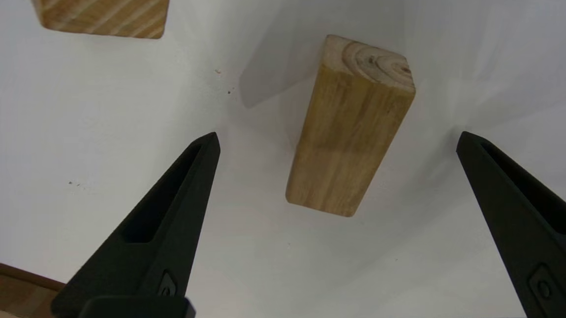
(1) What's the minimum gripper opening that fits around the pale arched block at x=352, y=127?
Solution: 1.1 in
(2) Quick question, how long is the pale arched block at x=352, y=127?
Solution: 2.6 in
